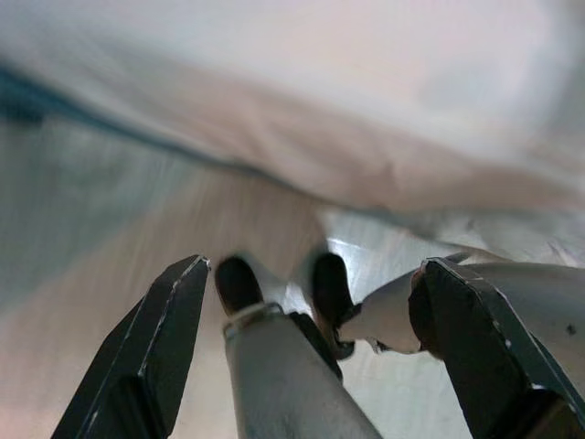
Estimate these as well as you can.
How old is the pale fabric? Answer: I can't tell the fabric's age from a photo.
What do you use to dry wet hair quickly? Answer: A hair dryer
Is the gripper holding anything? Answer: No, its jaws are apart and don't appear to be gripping anything.
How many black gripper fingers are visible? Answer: Two
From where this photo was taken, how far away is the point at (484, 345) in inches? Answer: 3.1 inches
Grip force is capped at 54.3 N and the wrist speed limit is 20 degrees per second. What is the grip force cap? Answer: The grip force is capped at 54.3 N.
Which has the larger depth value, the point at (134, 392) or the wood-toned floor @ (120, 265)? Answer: the wood-toned floor @ (120, 265)
